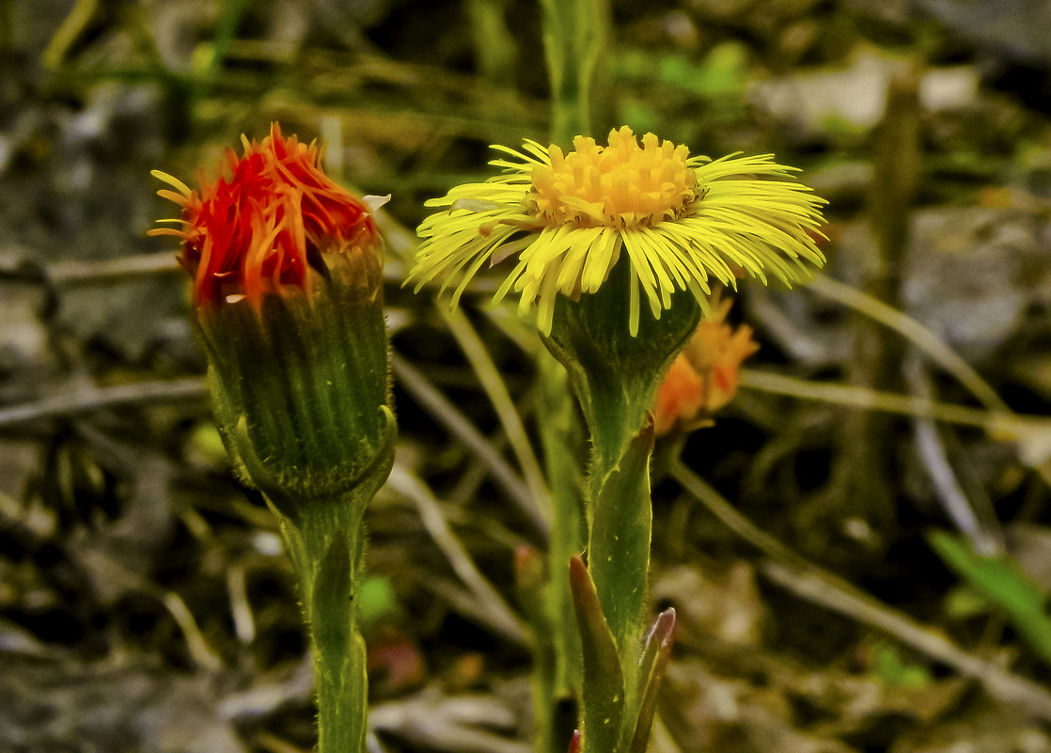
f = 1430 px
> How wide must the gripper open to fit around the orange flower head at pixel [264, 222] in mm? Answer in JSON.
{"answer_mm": 14}
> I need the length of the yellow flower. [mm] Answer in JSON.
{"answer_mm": 26}
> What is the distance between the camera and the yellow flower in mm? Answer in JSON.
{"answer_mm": 91}
